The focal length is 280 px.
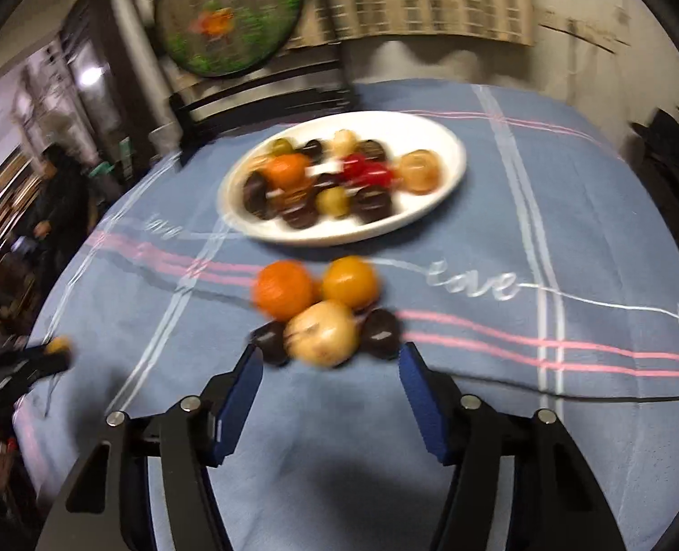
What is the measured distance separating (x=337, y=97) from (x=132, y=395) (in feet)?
1.574

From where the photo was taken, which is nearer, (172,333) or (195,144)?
(172,333)

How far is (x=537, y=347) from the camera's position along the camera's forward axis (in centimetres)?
13.7

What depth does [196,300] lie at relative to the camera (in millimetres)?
232

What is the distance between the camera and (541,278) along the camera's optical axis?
0.162 meters

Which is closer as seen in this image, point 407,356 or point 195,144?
point 407,356

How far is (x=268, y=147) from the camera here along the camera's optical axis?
334mm

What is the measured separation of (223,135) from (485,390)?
602 mm

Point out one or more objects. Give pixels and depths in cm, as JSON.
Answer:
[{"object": "pale peach-coloured fruit", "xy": [322, 333], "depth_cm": 15.6}, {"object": "white oval plate", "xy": [444, 141], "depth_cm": 25.6}]

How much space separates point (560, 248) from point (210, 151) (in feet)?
1.813

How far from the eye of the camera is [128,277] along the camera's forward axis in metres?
0.273

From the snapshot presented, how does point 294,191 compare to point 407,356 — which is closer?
point 407,356

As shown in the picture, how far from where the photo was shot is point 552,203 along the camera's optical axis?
0.197m

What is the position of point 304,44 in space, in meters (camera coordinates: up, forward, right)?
(0.772, 0.683, -0.108)

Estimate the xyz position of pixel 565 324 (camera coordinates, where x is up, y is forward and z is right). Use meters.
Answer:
(-0.032, 0.137, 0.151)

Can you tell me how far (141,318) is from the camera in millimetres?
231

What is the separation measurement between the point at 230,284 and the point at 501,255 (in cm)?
22.5

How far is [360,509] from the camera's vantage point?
109 millimetres
